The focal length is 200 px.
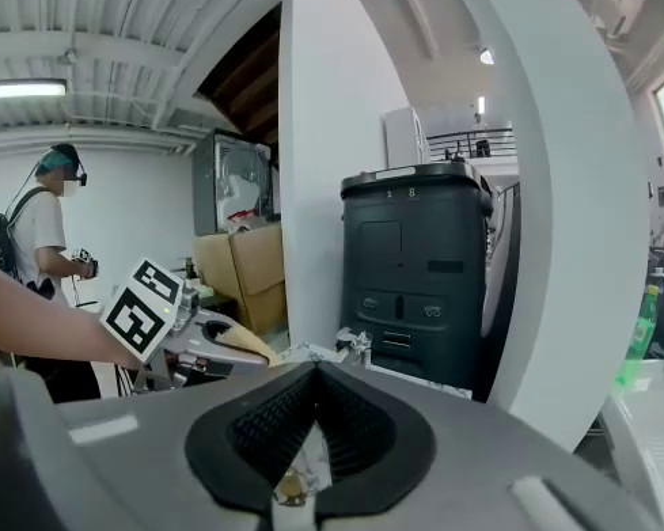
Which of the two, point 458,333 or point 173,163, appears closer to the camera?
point 458,333

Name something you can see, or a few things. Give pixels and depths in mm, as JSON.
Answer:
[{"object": "black bin", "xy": [413, 265], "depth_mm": 671}]

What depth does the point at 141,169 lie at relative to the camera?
207.5 cm

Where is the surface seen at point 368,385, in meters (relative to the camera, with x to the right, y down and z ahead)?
(0.016, 0.052, 0.081)

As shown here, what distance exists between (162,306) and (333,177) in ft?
3.264

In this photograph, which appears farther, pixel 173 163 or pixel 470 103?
pixel 470 103

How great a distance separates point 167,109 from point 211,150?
3.990 ft

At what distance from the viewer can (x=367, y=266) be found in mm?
767

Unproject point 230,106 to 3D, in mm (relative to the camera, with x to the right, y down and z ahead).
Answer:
(-1106, -1767, 1773)

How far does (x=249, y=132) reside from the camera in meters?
2.016

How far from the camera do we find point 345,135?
1093 mm

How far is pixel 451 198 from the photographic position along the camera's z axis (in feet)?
1.917

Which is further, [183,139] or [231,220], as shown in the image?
[183,139]

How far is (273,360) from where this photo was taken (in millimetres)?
246

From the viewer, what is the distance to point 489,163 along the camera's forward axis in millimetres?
4095

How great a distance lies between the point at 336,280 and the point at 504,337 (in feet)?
2.698

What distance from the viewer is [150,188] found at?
7.280 ft

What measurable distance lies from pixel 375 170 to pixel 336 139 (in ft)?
1.737
